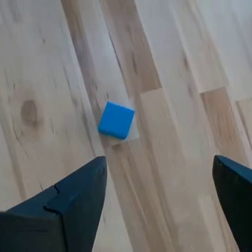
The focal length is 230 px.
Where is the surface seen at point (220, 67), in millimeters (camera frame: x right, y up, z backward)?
(123, 76, -289)

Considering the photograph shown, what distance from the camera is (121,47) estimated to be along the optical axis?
10.95 inches

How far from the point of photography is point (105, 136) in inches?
10.24

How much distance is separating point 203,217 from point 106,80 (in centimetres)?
19.7

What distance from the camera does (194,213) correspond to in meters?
0.258

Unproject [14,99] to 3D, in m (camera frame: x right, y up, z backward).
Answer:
(-0.121, 0.029, -0.256)

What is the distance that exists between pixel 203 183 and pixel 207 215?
0.037 metres

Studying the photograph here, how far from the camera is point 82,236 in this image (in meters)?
0.076

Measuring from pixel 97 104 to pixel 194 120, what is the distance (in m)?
0.119

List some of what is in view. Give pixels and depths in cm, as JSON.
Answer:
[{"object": "blue cube", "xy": [116, 119], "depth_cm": 23.4}]

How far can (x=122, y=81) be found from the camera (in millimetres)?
272

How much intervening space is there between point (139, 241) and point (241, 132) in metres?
0.181

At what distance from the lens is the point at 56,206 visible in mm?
63

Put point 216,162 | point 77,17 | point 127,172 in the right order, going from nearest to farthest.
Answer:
1. point 216,162
2. point 127,172
3. point 77,17

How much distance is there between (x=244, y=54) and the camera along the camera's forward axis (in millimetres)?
296

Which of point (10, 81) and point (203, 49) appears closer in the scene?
point (10, 81)

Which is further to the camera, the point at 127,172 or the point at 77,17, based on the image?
the point at 77,17

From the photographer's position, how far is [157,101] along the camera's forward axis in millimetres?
273
